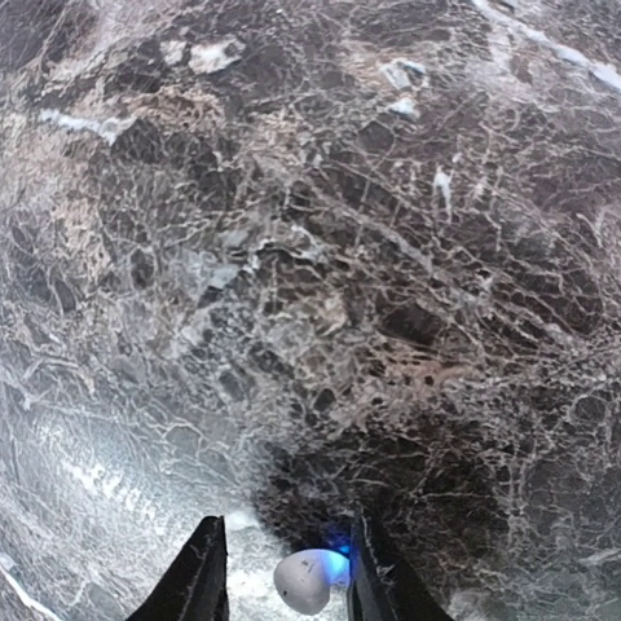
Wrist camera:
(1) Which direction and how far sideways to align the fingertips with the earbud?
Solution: 0.4 centimetres right
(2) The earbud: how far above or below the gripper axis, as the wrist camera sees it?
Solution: 0.9 centimetres down
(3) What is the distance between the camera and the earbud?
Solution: 9.2 centimetres
